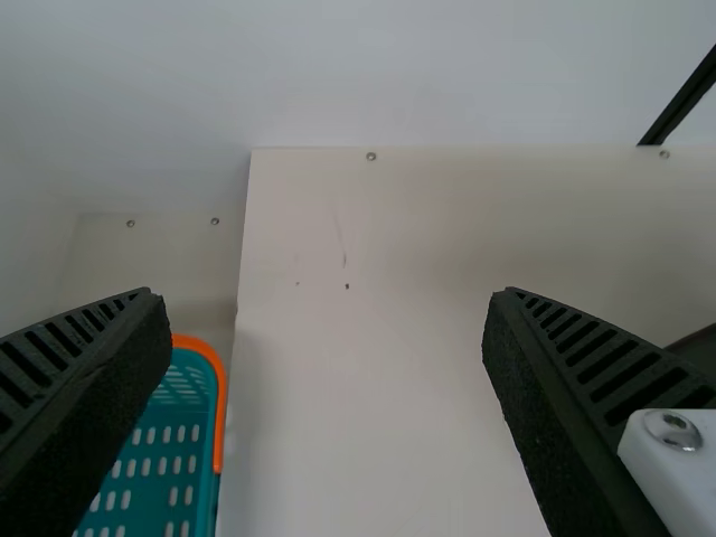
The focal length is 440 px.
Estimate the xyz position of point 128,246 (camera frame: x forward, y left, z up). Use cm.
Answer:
(71.4, 37.9, 2.5)

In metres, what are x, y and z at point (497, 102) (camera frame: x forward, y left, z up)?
(0.579, -0.186, 0.213)

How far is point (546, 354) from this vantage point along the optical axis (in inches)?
3.47

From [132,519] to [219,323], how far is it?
0.262m

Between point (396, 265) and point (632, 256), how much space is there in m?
0.307

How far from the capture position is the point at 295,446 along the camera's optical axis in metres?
0.431

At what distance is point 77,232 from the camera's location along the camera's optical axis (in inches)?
28.51

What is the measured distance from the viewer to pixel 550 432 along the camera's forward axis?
0.254 feet

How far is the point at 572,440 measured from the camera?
70 millimetres

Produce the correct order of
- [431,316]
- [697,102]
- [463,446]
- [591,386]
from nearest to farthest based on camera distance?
[591,386] → [463,446] → [431,316] → [697,102]

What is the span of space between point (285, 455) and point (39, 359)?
1.265 ft

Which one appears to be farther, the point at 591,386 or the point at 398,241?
the point at 398,241

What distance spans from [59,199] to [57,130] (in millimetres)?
143

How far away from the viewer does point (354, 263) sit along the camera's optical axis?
0.540 meters

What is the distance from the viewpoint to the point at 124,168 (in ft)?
2.148

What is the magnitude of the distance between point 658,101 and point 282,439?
644mm

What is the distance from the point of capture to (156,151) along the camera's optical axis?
0.629 meters

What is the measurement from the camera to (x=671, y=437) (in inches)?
2.41

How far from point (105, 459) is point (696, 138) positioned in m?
0.830

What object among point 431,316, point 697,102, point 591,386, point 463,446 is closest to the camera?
point 591,386

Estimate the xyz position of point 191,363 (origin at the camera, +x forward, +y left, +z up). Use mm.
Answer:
(438, 167, -102)

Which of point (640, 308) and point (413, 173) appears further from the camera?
point (413, 173)

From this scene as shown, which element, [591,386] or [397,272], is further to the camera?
[397,272]
